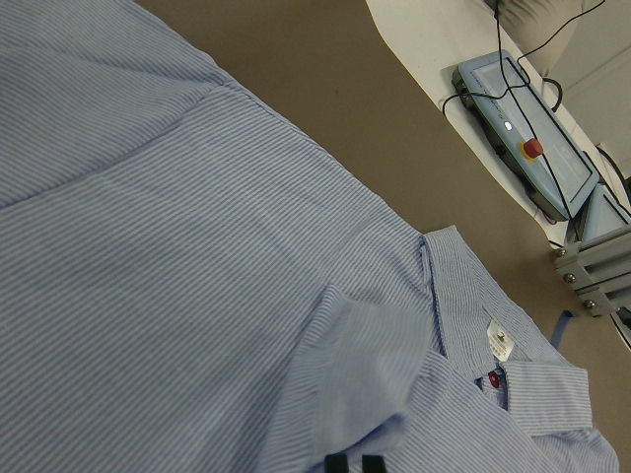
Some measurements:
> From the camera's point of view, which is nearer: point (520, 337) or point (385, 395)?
Point (385, 395).
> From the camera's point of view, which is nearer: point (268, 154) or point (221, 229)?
Point (221, 229).
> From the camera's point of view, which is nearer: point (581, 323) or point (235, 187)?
Point (235, 187).
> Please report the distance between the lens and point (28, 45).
8.8 inches.
